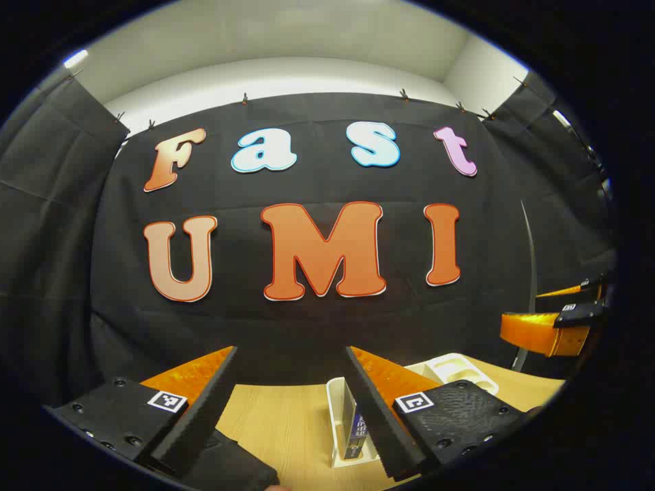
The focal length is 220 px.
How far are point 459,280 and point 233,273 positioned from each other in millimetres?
736

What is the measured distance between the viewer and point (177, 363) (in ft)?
1.79

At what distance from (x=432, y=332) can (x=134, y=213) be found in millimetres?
1211

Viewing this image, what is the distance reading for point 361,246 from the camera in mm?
660

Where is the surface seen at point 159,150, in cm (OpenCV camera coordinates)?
(-65.9, -45.7, 61.2)

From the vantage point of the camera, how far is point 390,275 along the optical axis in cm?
67.4

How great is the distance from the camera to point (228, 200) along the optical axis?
0.63 metres

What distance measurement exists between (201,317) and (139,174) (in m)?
0.72

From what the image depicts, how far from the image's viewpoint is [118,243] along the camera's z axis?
0.56 metres

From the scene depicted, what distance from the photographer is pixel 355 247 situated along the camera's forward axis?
25.88 inches

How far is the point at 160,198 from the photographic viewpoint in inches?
23.62

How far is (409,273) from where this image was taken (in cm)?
65.9

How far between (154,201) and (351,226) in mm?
710

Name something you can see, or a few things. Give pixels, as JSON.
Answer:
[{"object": "schoolbag", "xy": [230, 464]}, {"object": "bookshelf", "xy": [346, 423]}]

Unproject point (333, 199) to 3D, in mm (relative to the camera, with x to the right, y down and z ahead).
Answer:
(23, -163, 670)
